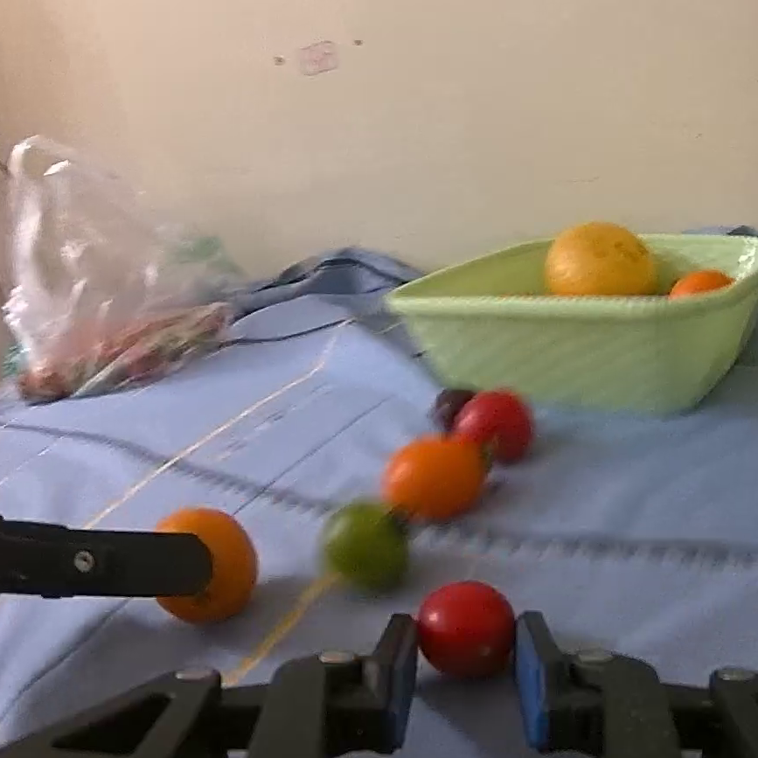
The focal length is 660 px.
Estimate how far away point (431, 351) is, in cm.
31.9
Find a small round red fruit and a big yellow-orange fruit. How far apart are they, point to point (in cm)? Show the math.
Small round red fruit: at (466, 628), depth: about 14.1 cm
Big yellow-orange fruit: at (599, 259), depth: about 34.4 cm
Offset across the image: about 17.2 cm
Depth offset = 34.4 - 14.1 = 20.3 cm
Straight-line distance = sqrt(offset across the image^2 + depth offset^2) = sqrt(17.2^2 + 20.3^2) = 26.6 cm
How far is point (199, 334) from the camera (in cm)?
51.4
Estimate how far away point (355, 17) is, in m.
0.397
